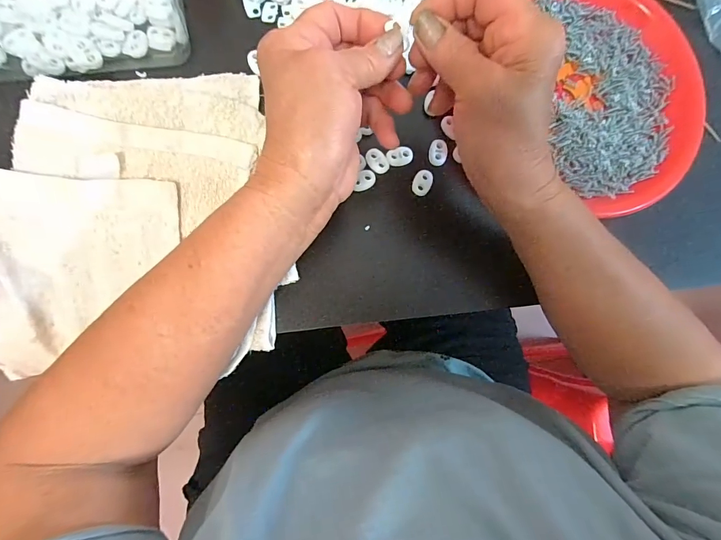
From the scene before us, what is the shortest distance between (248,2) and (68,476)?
0.366 metres

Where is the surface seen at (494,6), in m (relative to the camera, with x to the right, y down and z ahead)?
(0.070, -0.138, 0.192)

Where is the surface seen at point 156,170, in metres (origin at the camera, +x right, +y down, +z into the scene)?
(-0.151, -0.074, 0.277)

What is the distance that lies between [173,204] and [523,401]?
35.2 centimetres

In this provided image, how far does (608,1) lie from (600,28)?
0.025 meters

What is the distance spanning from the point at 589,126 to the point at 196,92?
332 millimetres

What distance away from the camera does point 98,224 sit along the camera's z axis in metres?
0.260

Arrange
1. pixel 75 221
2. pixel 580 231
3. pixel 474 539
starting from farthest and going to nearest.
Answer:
1. pixel 75 221
2. pixel 580 231
3. pixel 474 539

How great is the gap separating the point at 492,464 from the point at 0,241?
1.164ft

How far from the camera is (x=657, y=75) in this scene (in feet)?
1.106

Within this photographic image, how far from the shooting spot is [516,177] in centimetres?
21.3

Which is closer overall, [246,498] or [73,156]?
[246,498]

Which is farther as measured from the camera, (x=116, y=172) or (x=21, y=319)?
(x=116, y=172)

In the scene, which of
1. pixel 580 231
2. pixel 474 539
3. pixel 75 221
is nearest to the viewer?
pixel 474 539

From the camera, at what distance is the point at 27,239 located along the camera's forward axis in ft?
0.842

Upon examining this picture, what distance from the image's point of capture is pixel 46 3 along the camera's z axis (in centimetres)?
28.7

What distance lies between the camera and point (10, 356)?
248 millimetres

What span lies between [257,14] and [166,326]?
0.275m

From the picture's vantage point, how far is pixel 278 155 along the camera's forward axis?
19.6cm

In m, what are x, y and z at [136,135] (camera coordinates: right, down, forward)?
(-0.166, -0.100, 0.276)

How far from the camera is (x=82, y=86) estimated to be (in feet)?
0.910

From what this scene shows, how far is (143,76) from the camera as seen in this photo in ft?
0.990

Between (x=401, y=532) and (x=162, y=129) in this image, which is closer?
(x=401, y=532)
